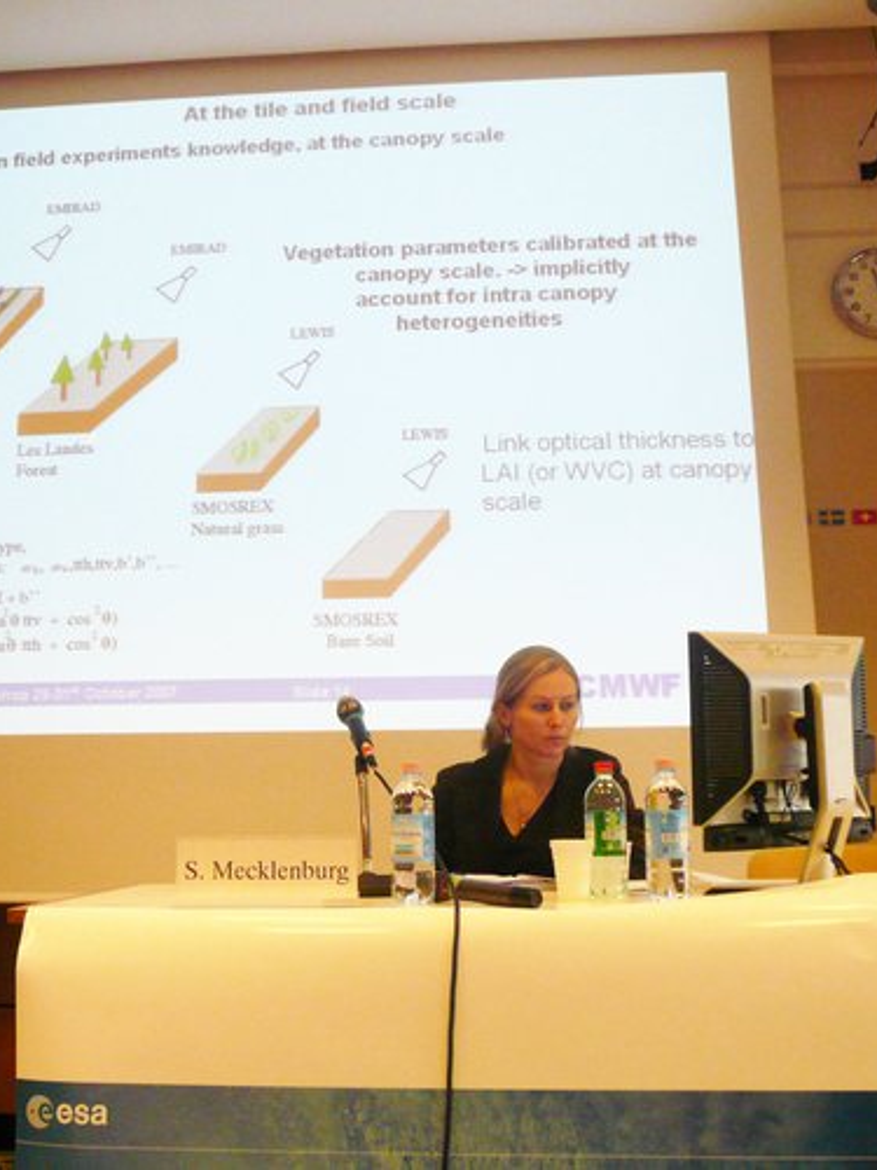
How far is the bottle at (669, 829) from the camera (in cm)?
196.0
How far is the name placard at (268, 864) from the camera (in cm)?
209.0
